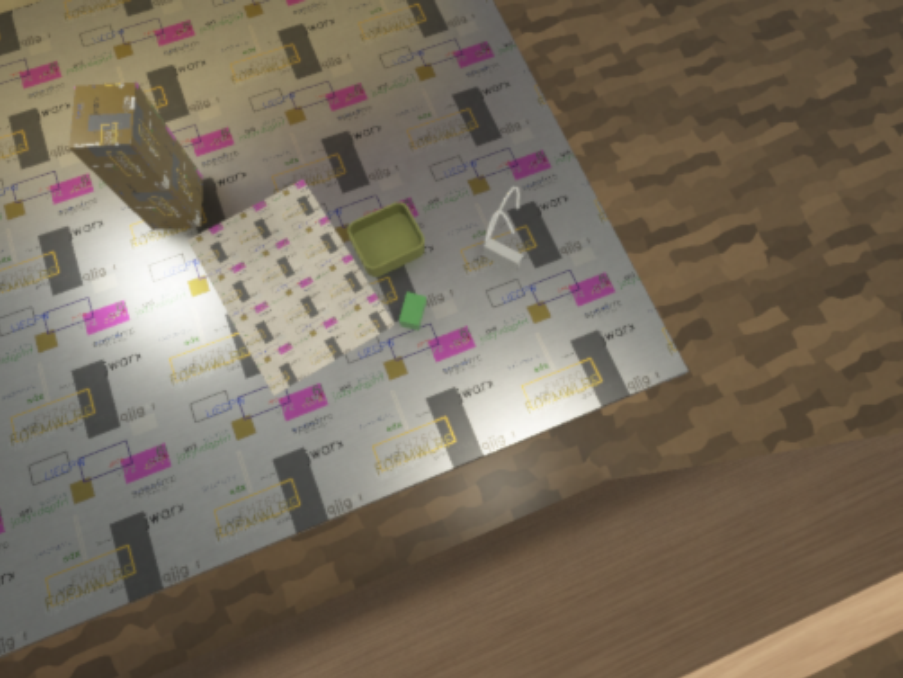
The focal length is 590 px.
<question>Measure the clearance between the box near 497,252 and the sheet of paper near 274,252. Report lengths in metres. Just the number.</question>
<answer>0.18</answer>
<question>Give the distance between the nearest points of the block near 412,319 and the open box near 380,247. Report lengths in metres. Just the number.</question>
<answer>0.05</answer>
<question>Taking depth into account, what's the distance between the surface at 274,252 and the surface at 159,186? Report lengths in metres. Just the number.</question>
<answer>0.19</answer>
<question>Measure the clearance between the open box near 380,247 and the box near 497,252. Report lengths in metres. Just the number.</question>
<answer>0.09</answer>
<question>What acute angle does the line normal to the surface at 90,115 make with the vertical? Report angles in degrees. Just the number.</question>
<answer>0</answer>
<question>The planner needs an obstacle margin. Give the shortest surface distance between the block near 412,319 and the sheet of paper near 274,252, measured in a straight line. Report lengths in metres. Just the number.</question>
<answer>0.01</answer>
